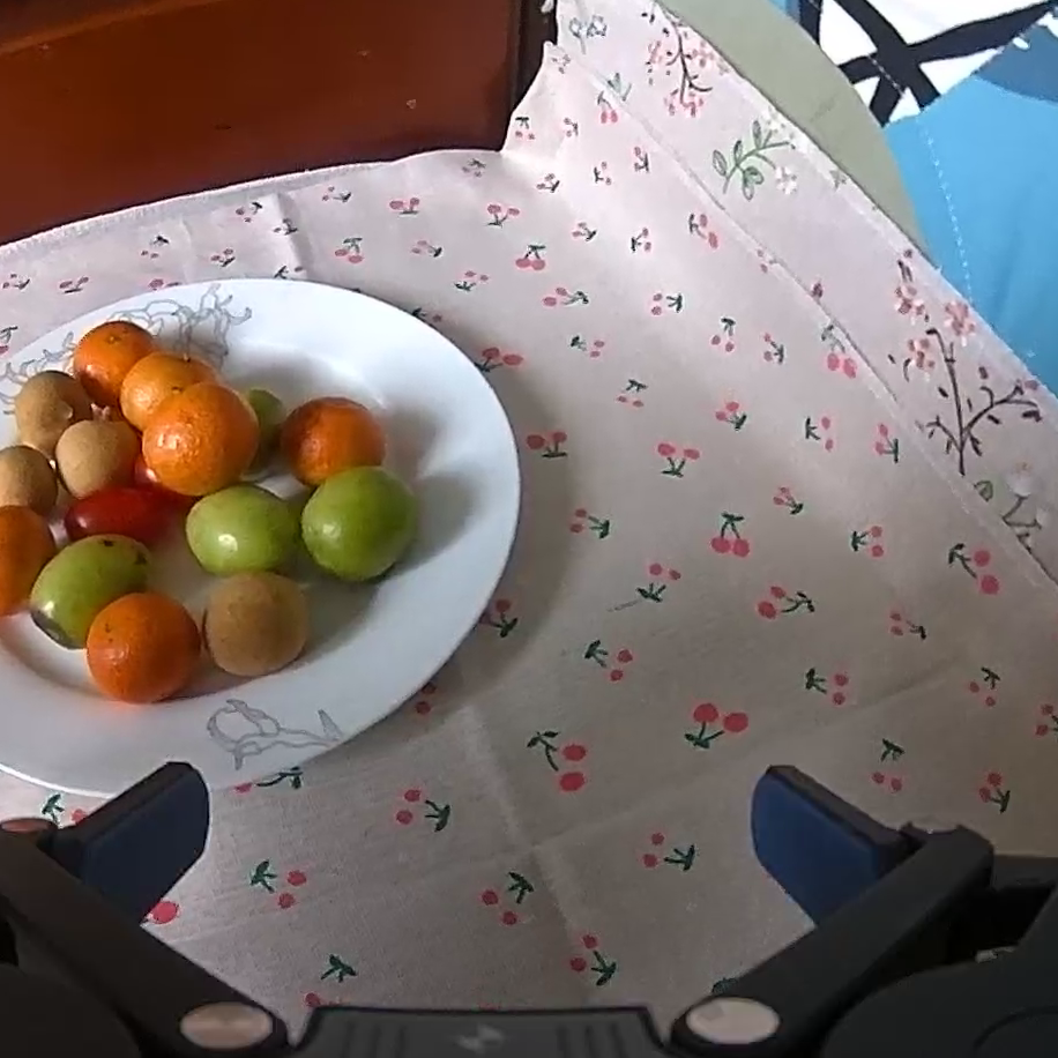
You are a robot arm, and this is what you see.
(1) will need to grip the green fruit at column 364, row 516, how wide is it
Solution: 3.1 centimetres
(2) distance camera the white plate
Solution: 20.6 centimetres
